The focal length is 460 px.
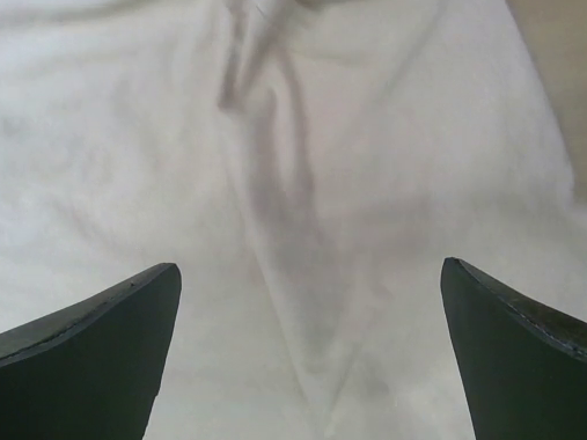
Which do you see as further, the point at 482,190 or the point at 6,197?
the point at 6,197

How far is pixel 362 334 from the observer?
9.85 inches

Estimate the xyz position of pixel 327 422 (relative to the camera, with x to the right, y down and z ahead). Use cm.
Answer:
(1.9, 11.5, 26.1)

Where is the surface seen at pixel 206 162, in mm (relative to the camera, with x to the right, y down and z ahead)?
(-47, -32, 255)

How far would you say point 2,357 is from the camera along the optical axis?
78mm

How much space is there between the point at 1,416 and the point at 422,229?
0.200 meters

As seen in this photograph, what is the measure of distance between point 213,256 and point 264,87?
0.097 meters

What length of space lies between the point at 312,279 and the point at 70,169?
0.154 m

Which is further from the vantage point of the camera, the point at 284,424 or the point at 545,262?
the point at 284,424

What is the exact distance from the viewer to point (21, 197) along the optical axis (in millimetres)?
282

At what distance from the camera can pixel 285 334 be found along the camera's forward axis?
259 mm

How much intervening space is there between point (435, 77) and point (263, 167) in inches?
3.97

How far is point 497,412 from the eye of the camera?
102 mm

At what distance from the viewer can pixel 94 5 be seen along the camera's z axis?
257mm

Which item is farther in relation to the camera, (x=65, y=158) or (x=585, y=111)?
(x=65, y=158)

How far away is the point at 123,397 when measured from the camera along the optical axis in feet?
0.366

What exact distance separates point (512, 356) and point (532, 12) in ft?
0.620

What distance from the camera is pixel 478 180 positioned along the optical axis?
227 mm

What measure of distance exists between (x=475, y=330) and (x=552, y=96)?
6.09 inches

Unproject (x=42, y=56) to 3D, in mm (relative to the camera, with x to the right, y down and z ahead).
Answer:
(-143, -93, 267)

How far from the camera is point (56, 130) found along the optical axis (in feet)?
0.889

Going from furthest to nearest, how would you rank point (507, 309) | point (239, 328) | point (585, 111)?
1. point (239, 328)
2. point (585, 111)
3. point (507, 309)

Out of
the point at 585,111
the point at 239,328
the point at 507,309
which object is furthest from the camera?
the point at 239,328
